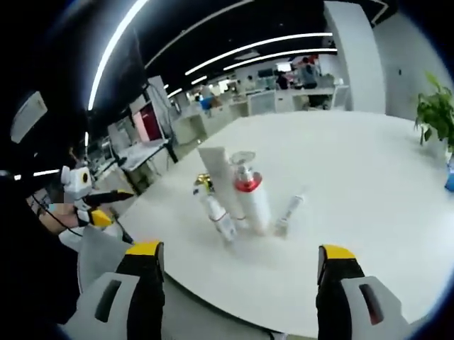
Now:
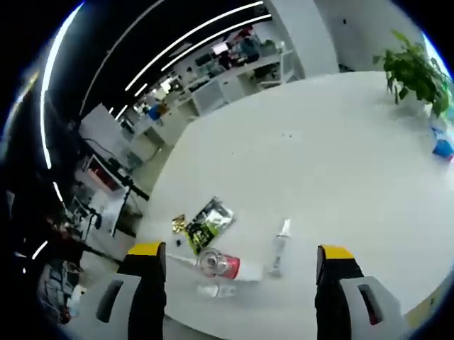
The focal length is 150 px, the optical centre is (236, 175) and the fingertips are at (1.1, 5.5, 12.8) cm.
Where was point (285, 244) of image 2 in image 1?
[299, 203]
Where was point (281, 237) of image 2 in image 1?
[297, 198]
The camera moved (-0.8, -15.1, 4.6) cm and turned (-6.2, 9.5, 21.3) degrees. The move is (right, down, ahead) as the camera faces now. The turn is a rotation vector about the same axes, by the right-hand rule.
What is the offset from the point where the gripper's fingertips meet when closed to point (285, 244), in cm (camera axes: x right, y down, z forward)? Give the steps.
Same point in image 1: (299, 203)
Lens distortion: too large to triangulate
Depth ~ 28.4 cm
Right of the camera ~ 10.5 cm
Down from the camera ~ 14.7 cm
Offset = (right, down, depth) - fingertips = (10.5, 14.7, 28.4) - (1.1, 5.5, 12.8) = (9.4, 9.2, 15.6) cm
Between the fingers? no
